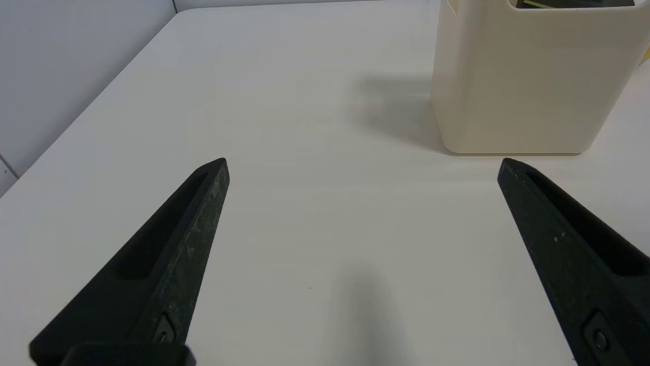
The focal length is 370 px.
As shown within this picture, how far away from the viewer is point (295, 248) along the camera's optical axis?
227mm

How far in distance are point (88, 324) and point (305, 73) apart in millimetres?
366

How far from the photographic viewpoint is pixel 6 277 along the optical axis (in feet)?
0.740

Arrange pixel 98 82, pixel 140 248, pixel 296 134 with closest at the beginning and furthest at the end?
pixel 140 248 → pixel 296 134 → pixel 98 82

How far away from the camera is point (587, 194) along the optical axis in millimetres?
247

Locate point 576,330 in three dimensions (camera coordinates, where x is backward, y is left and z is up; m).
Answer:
(-0.082, -0.057, -0.034)

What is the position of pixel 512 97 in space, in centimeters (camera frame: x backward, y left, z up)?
(-24.4, -12.6, 5.7)

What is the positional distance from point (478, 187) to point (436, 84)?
104mm

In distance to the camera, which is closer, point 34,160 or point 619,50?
point 619,50

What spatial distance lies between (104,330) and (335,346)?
13.7 centimetres

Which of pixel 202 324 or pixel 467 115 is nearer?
pixel 202 324

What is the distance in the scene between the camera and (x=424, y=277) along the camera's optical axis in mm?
206

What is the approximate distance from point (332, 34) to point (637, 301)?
465 millimetres

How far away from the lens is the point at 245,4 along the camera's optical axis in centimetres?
58.9

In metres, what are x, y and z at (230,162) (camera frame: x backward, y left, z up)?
(-0.295, 0.074, 0.017)

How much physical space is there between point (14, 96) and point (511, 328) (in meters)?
0.391

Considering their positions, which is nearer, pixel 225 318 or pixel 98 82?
pixel 225 318

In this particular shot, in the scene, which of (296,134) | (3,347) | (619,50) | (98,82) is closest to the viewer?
(3,347)

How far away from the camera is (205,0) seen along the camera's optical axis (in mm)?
589

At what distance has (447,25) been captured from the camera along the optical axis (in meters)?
0.260

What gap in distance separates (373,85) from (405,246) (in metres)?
0.202

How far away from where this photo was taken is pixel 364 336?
0.184 meters

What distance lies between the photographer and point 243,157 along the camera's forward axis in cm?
29.9
